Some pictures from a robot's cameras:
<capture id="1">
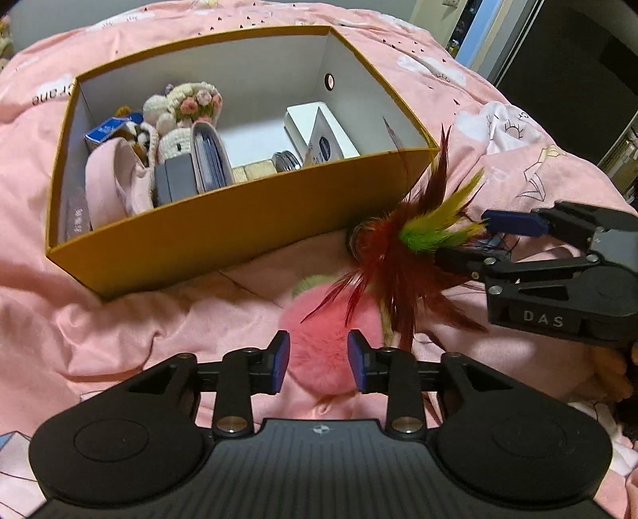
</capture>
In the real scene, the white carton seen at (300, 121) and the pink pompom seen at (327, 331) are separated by 8.7 inches, point to point.
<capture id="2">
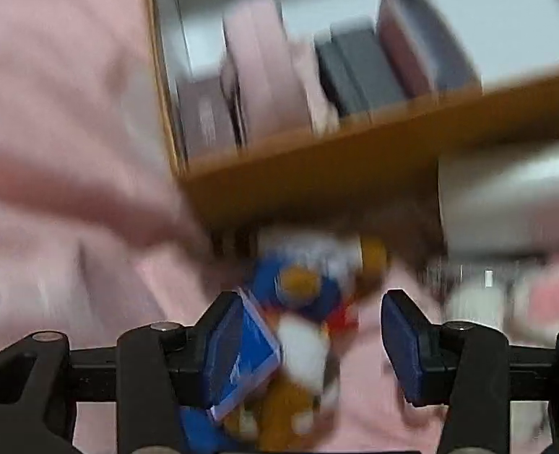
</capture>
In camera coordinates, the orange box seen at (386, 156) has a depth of 9.5 inches.
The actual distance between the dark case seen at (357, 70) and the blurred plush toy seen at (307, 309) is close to 4.5 inches.
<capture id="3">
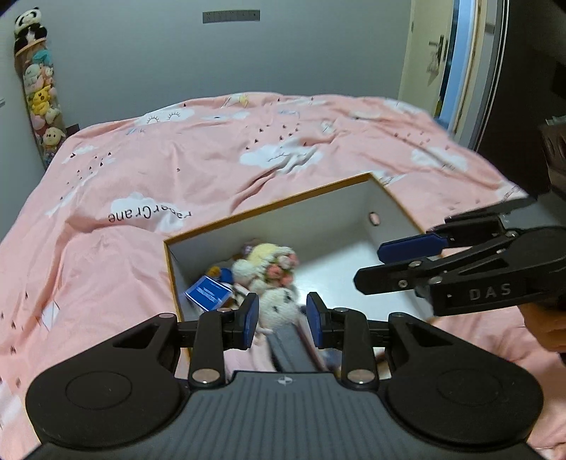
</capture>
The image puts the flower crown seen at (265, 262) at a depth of 12.6 inches.
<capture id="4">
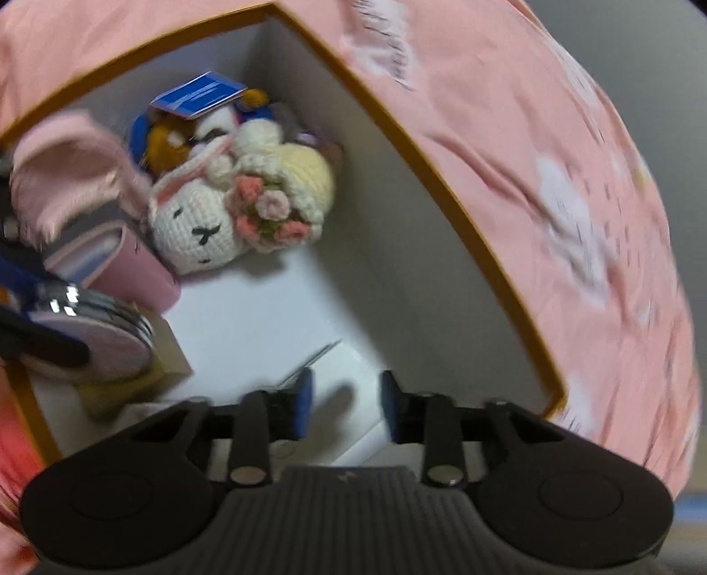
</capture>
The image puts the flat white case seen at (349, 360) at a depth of 8.6 inches.
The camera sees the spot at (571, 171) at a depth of 14.6 inches.
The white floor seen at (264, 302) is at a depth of 8.5 inches.
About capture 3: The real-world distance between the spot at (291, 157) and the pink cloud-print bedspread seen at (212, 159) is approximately 7.2 inches.
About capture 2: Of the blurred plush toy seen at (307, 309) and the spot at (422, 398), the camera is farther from the blurred plush toy seen at (307, 309).
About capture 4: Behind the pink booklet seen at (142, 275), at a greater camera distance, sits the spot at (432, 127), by 5.4 inches.
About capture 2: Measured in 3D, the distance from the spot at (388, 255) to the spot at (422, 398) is 6.8 inches.
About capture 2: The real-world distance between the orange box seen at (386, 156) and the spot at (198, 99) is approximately 3.5 inches.
